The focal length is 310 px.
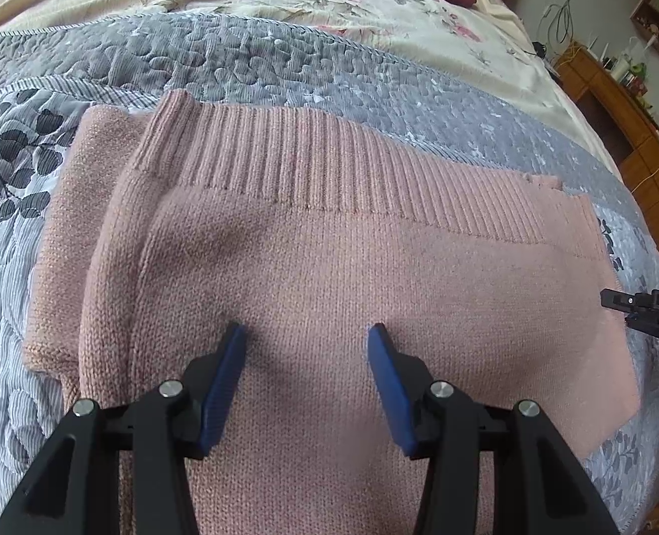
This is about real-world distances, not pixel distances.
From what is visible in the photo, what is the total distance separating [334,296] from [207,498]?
0.335ft

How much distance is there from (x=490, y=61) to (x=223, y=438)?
0.71m

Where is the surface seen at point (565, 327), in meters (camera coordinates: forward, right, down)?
(0.174, 0.174, 0.045)

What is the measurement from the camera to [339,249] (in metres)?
0.14

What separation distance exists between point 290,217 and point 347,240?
2.9 centimetres

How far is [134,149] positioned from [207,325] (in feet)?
0.35

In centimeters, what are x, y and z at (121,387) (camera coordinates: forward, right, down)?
(8.6, -7.4, 4.4)

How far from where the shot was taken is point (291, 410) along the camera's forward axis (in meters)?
0.11

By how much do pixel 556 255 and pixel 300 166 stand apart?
216 mm

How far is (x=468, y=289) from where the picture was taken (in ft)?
0.52

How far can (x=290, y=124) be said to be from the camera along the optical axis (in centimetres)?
16.7

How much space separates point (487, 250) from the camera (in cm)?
18.0

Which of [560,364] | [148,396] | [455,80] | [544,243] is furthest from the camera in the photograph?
[455,80]

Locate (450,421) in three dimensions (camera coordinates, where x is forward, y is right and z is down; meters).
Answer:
(0.068, 0.031, 0.039)

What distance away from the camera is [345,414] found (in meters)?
0.12

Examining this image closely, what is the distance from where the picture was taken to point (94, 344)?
84mm

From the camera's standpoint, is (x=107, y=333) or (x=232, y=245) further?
(x=232, y=245)

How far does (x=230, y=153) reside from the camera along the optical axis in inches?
5.75

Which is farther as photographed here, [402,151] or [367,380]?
[402,151]

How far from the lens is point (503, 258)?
18.1 cm

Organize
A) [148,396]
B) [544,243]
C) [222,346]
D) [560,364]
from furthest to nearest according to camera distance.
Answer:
[544,243]
[560,364]
[222,346]
[148,396]

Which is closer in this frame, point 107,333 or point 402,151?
point 107,333

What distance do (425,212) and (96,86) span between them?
0.25 meters
